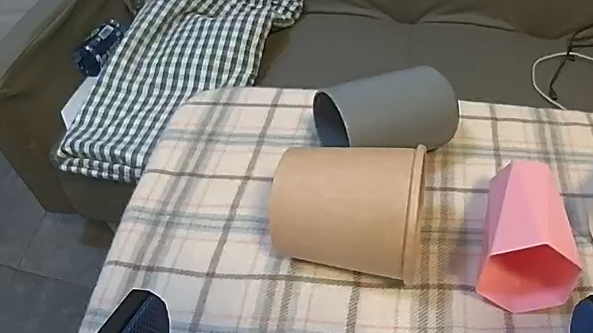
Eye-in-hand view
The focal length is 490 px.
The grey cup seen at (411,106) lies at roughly 36.2 cm from the camera.
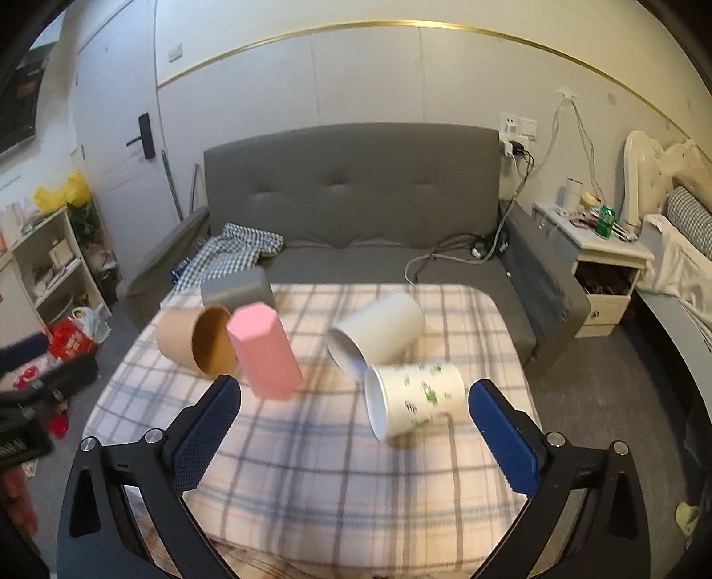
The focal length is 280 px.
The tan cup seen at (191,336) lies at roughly 25.8 cm from the camera.
